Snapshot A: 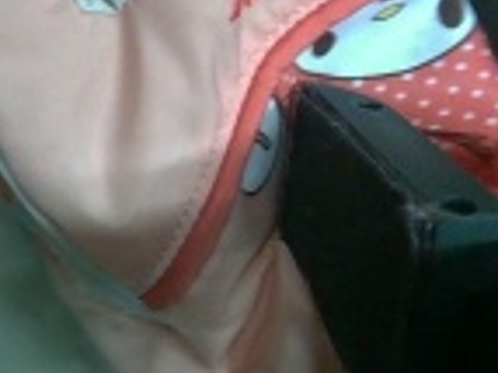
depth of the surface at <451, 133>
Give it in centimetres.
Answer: Roughly 12.6 cm.
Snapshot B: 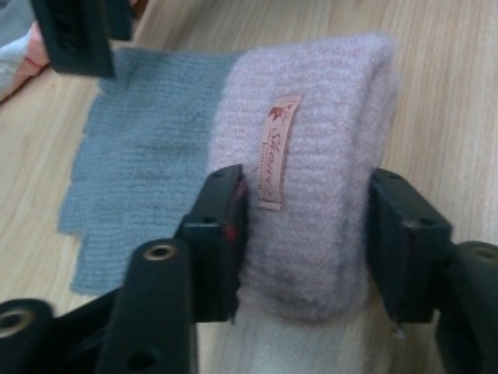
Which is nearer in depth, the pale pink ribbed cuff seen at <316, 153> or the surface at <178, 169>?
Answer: The pale pink ribbed cuff seen at <316, 153>.
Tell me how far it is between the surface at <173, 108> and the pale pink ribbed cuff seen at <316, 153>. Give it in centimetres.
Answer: Roughly 9.1 cm.
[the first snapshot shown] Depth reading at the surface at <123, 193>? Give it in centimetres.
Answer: Roughly 10.7 cm.
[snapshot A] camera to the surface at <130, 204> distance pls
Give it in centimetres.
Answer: Roughly 10.8 cm.
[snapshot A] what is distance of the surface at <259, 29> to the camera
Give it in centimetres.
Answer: Roughly 10.9 cm.
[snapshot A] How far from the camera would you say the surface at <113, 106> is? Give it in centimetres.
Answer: Roughly 10.7 cm.
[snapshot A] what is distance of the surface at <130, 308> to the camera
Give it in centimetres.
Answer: Roughly 12.0 cm.
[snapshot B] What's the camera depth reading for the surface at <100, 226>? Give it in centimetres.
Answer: Roughly 15.4 cm.
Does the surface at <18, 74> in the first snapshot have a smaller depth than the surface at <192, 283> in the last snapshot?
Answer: No.
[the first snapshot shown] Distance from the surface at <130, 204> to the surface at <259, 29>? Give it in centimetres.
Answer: Roughly 3.1 cm.
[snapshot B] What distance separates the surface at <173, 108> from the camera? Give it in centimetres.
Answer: Roughly 16.1 cm.
